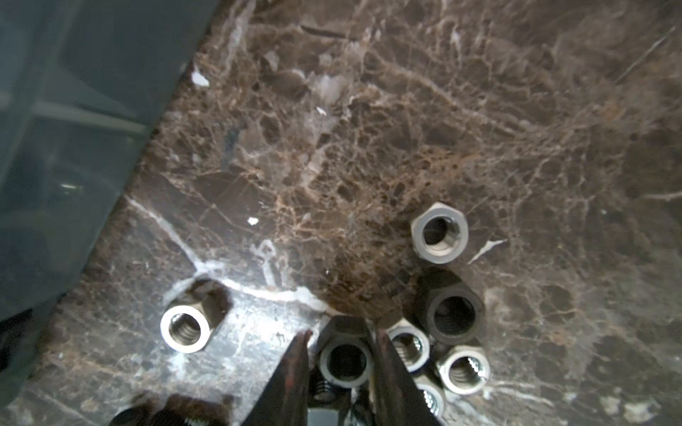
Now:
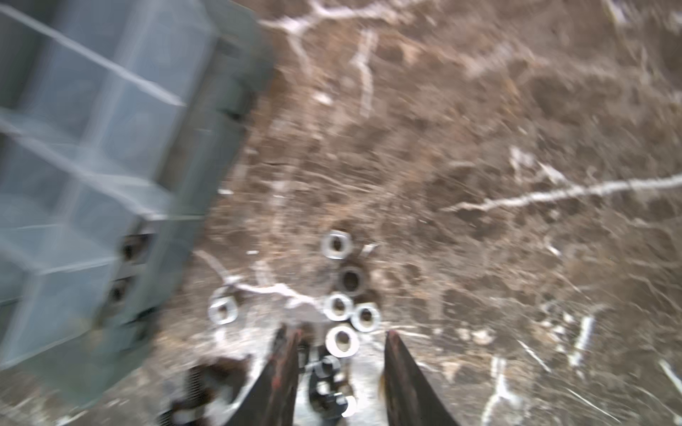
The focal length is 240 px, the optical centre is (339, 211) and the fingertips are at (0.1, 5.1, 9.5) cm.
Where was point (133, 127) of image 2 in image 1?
out of view
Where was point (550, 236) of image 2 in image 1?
out of view
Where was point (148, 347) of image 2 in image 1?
[30, 371]
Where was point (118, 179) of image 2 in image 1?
out of view
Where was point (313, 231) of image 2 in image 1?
[383, 197]
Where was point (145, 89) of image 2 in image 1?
out of view
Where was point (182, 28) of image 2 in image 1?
out of view
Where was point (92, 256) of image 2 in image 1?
out of view
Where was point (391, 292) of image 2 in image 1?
[509, 329]
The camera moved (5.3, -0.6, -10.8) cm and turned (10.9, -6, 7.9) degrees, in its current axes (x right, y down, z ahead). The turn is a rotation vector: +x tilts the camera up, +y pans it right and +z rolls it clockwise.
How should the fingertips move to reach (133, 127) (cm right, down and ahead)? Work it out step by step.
Same point in image 1: out of view, so can't triangulate
Depth by eye ~ 18.2 cm
Right of the camera ~ -15.8 cm
Down from the camera ~ -6.0 cm
From the fingertips = (right, down, depth) - fingertips = (-15.8, -6.0, 18.2) - (0.1, 5.1, 9.5) = (-15.9, -11.1, 8.7) cm
Between the fingers? no
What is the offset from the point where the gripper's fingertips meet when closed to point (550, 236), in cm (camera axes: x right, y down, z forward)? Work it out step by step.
Same point in image 1: out of view, so can't triangulate
Depth by eye ~ 18.5 cm
Right of the camera = (x - centre x) * depth / focal length = (550 - 339) * 18.5 / 240 = 16.3 cm
Down from the camera = (y - centre y) * depth / focal length = (236 - 211) * 18.5 / 240 = 1.9 cm
From the fingertips = (right, down, depth) - fingertips = (16.3, 1.9, 18.5) - (0.1, 5.1, 9.5) = (16.2, -3.2, 9.0) cm
Between the fingers? no
